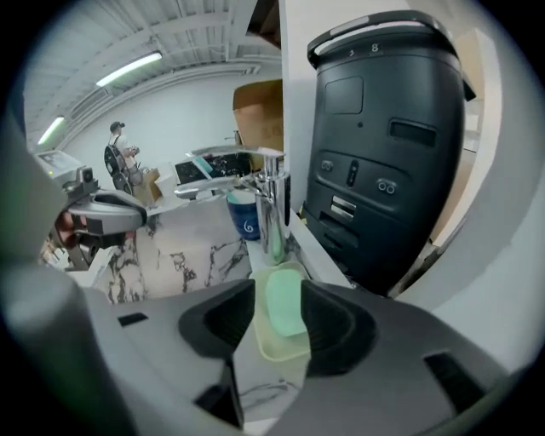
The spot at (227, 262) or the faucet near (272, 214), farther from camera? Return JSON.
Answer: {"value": "spot at (227, 262)"}
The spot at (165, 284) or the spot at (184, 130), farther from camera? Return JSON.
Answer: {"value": "spot at (184, 130)"}
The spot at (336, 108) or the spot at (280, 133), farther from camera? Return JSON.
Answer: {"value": "spot at (280, 133)"}
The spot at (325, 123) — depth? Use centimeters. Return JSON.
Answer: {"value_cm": 39.8}
